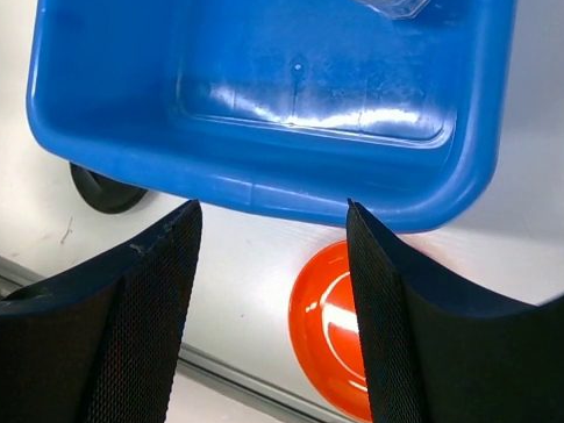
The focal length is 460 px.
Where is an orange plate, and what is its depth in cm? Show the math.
Position in the image: (322, 322)
Opposite edges: (313, 257), (335, 406)
Apparent size = sqrt((335 - 313)^2 + (406 - 257)^2) = 151 px
Real size: about 12.6 cm
Distance from the camera = focal length * real size / apparent size = 460 * 12.6 / 151 = 38.4 cm
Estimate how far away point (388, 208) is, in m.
0.233
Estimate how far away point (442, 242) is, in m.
0.360
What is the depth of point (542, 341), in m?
0.038
